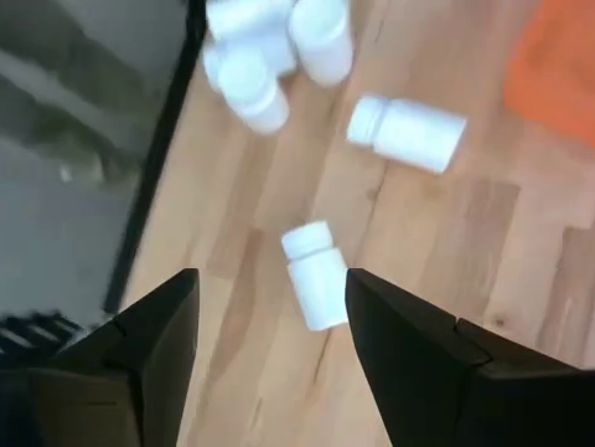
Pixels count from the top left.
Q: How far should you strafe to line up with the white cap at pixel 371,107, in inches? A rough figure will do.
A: 3 inches to the right.
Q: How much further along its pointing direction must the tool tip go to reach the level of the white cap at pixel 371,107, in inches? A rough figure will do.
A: About 8 inches.
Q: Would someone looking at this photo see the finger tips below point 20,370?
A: No.
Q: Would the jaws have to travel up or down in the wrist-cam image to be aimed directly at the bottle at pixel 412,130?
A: Up.
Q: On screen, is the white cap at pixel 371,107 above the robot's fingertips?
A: Yes.
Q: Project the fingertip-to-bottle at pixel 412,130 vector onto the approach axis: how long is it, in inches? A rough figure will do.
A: About 7 inches.
